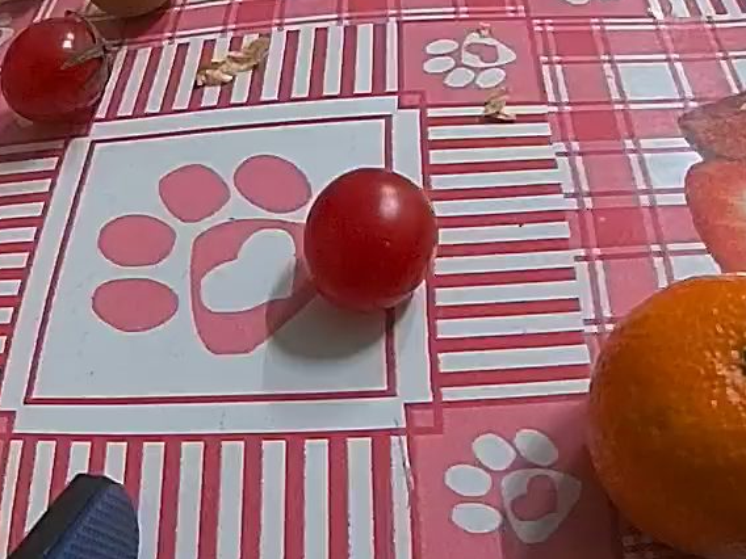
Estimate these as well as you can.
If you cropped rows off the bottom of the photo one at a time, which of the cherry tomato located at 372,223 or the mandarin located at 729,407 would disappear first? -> The mandarin
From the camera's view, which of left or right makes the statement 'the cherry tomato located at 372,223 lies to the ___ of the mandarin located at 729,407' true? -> Left
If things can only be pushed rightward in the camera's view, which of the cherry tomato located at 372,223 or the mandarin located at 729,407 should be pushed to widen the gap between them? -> The mandarin
